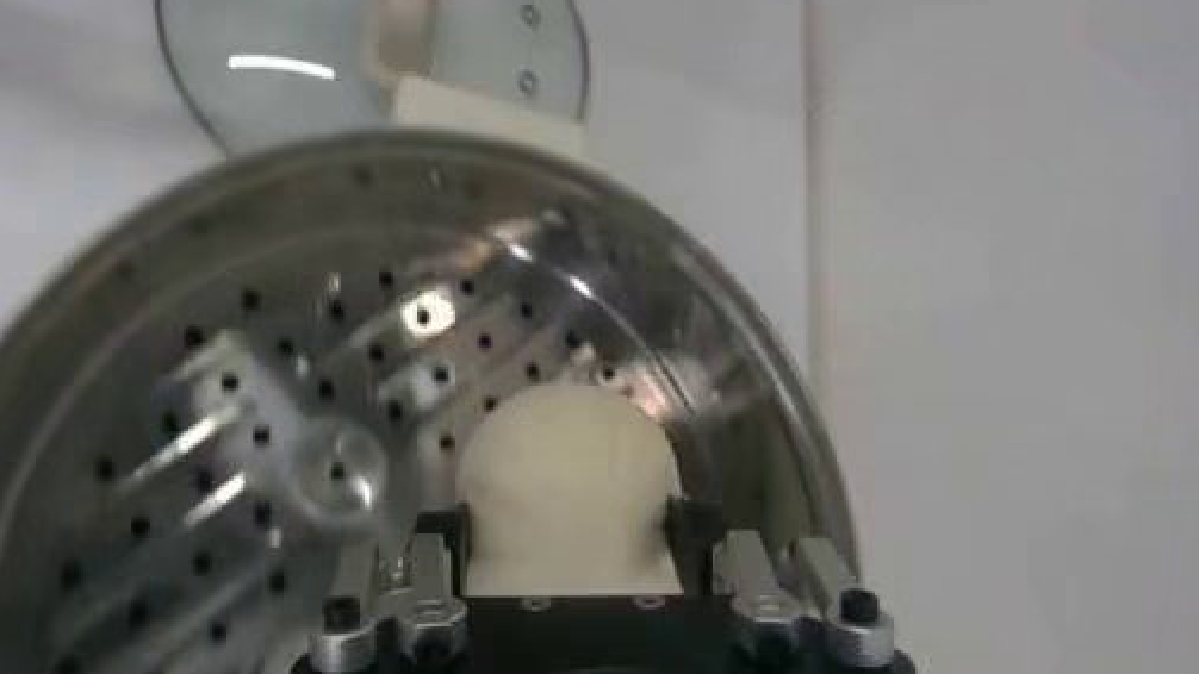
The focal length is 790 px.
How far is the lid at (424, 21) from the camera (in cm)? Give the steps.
True size ≈ 28.3 cm
Endpoints: (158, 21), (578, 21)
Size in pixels = 578 - 158 = 420 px
Distance = focal length · true size / size in pixels = 790 · 28.3 / 420 = 53.2 cm
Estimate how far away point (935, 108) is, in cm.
53.7
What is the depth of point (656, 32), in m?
0.60
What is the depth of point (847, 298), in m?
0.57
